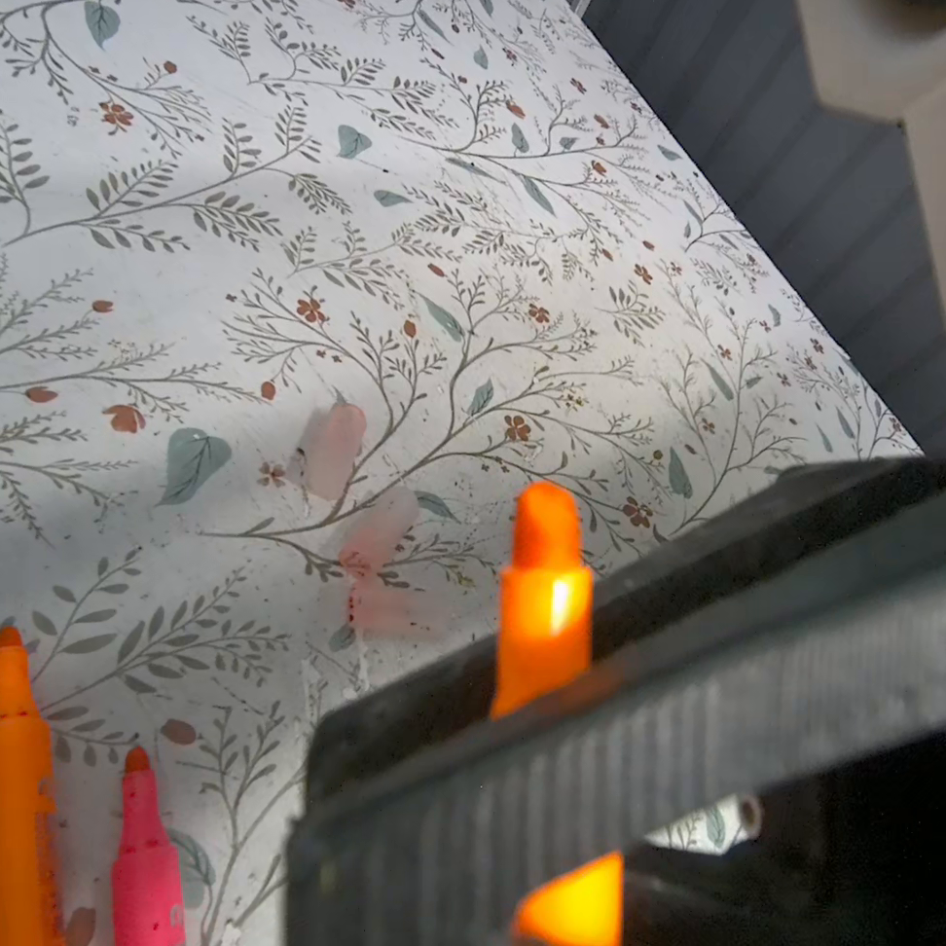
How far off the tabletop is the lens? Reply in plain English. The camera is at 213 mm.
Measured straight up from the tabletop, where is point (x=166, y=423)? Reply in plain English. It's 0 mm up.
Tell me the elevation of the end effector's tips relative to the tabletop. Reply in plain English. The tips are 120 mm up.
